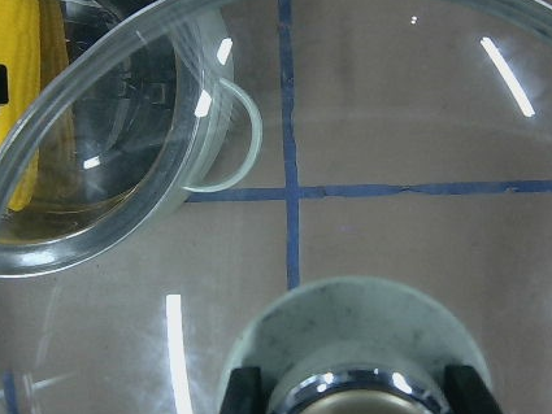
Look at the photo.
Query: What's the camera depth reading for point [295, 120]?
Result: 468mm.
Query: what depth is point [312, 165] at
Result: 480mm.
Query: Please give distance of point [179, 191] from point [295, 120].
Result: 127mm.
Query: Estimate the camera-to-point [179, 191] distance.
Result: 385mm.
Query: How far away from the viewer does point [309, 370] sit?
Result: 140mm.
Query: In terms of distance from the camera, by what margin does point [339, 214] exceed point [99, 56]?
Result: 299mm.
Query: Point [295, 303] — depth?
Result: 154mm.
